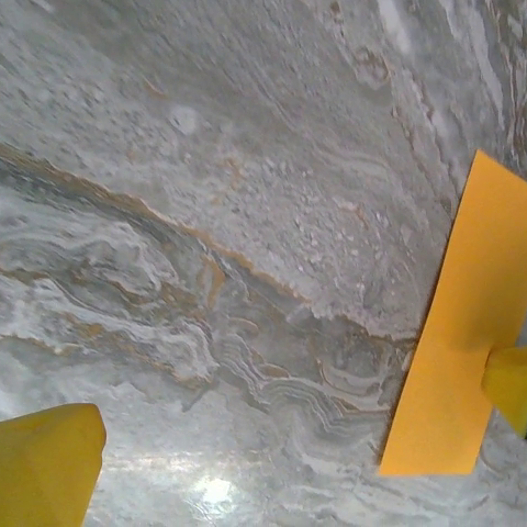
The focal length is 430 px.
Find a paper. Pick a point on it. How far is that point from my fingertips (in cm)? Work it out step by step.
Where the fingertips would meet: pixel (315, 426), depth ≈ 9.3 cm
Paper: pixel (505, 227), depth ≈ 27.6 cm
Forward = object depth - fingertip depth = 27.6 - 9.3 = 18.3 cm
Right of the fingertips ≈ 12.5 cm
Down from the fingertips ≈ -5.8 cm
Total distance = sqrt(forward^2 + right^2 + down^2) = sqrt(18.3^2 + 12.5^2 + (-5.8)^2) = 22.9 cm
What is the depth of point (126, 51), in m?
0.147
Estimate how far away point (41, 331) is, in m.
0.146
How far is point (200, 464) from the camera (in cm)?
18.7
